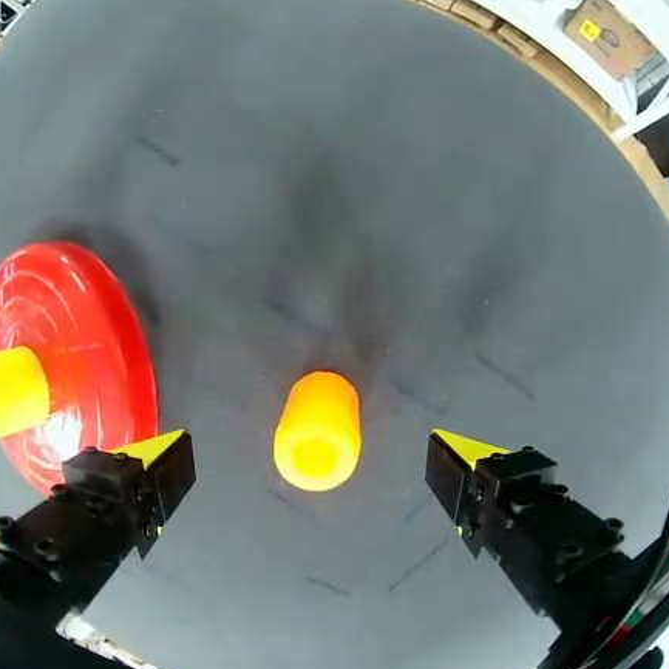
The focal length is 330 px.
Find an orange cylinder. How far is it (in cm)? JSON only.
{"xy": [317, 431], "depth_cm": 9.7}
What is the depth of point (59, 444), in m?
0.14
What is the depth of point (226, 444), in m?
0.15
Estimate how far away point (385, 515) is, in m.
0.15
